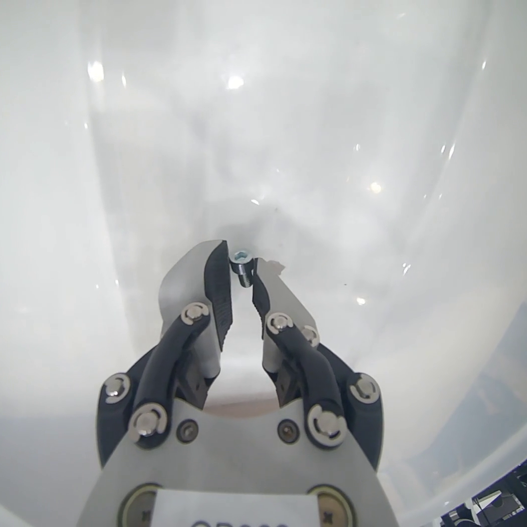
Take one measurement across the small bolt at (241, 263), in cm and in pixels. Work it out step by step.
Actual size ≈ 2.0 cm
Endpoints: (241, 250), (243, 287)
Size in the image = √((243 − 241)² + (287 − 250)²) = 37 px
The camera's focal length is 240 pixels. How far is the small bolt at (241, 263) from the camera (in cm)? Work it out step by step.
Distance from the camera = focal length × actual size / size in the image = 240 × 2.0 / 37 = 13.0 cm
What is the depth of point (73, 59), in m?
0.080
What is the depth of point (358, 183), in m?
0.122
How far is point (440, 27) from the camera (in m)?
0.091
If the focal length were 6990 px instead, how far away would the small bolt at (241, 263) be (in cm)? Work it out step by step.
Distance from the camera = focal length × actual size / size in the image = 6990 × 2.0 / 37 = 377.8 cm
